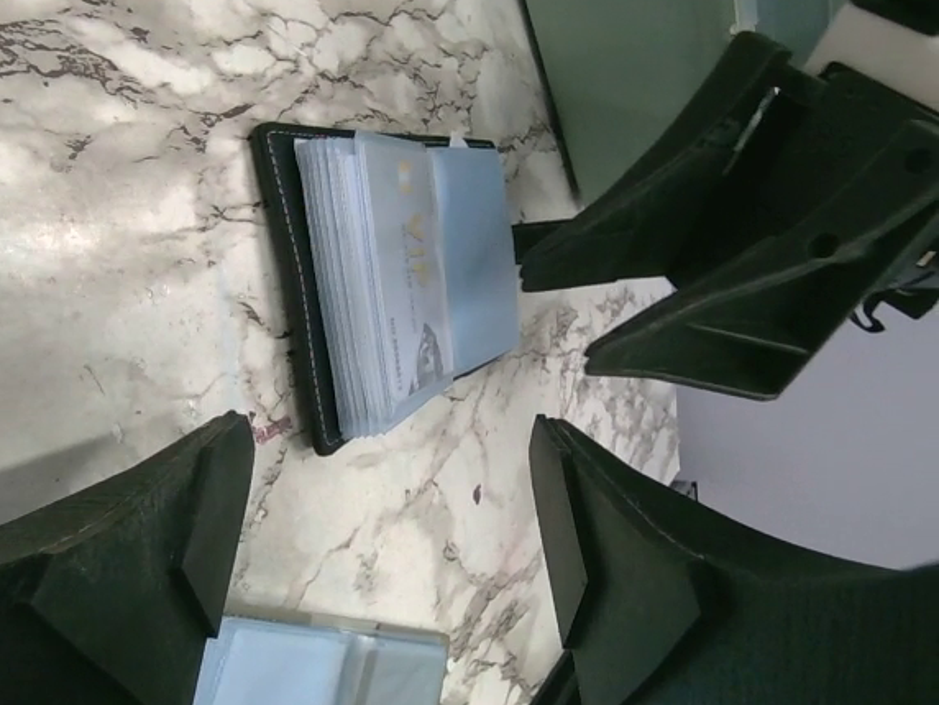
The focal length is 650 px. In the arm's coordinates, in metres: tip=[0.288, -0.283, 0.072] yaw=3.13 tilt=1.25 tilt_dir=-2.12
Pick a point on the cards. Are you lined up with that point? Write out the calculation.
Cards: at (411, 278)
Going straight down, the gripper lands at: (218, 427)
Error right in the image ≈ 0.066 m
Error up in the image ≈ 0.051 m
Image right, in the arm's axes = (cos(yaw), sin(yaw)) = (cos(3.13), sin(3.13)) = (-1.000, 0.012)
Image up, in the arm's axes = (-sin(yaw), cos(yaw)) = (-0.012, -1.000)
Move = error right · image right + error up · image up = 0.066 · (-1.000, 0.012) + 0.051 · (-0.012, -1.000) = (-0.067, -0.050) m
Target = tip + move = (0.288, -0.283) + (-0.067, -0.050) = (0.221, -0.333) m
Length of the move = √((-0.067)² + (-0.050)²) = 0.084 m
Lined up (within 0.02 m)? 0.084 ≥ 0.02, so no
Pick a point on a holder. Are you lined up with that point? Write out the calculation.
Holder: at (286, 263)
Going straight down, the gripper lands at: (218, 427)
Error right in the image ≈ 0.020 m
Error up in the image ≈ 0.050 m
Image right, in the arm's axes = (cos(yaw), sin(yaw)) = (cos(3.13), sin(3.13)) = (-1.000, 0.012)
Image up, in the arm's axes = (-sin(yaw), cos(yaw)) = (-0.012, -1.000)
Move = error right · image right + error up · image up = 0.020 · (-1.000, 0.012) + 0.050 · (-0.012, -1.000) = (-0.021, -0.050) m
Target = tip + move = (0.288, -0.283) + (-0.021, -0.050) = (0.267, -0.333) m
Length of the move = √((-0.021)² + (-0.050)²) = 0.054 m
Lined up (within 0.02 m)? 0.054 ≥ 0.02, so no
